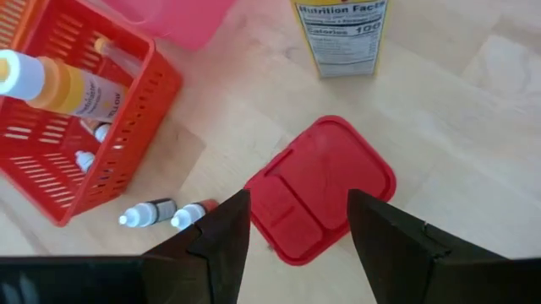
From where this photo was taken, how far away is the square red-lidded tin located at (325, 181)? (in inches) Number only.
5.0
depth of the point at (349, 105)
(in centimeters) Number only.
20.0
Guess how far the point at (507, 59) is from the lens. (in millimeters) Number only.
174
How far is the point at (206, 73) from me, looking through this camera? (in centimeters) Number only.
23.4
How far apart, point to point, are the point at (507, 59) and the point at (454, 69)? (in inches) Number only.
1.2
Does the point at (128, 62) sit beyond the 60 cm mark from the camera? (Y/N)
N
